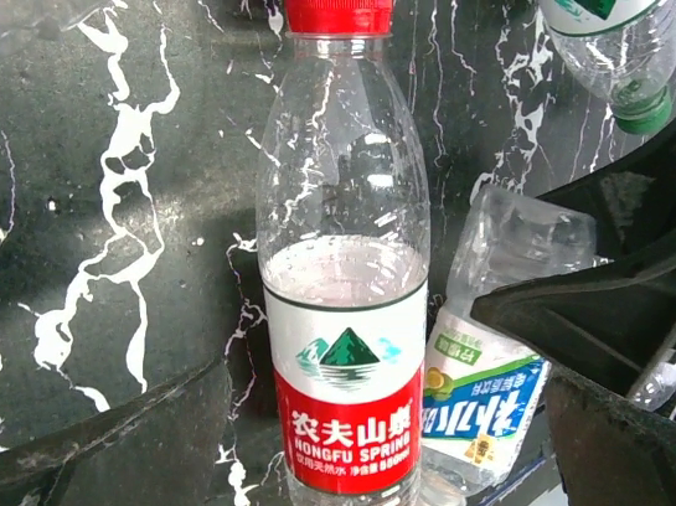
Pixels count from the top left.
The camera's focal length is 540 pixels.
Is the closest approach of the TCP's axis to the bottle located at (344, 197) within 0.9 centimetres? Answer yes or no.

no

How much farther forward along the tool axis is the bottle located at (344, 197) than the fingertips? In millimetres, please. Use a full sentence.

The gripper's remaining advance to be level with the bottle located at (344, 197) is 52 millimetres.

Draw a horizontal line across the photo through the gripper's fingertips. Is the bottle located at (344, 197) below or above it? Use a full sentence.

In the photo, the bottle located at (344, 197) is above the gripper's fingertips.

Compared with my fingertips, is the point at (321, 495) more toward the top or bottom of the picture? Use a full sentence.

The point at (321, 495) is closer to the bottom edge than the fingertips.

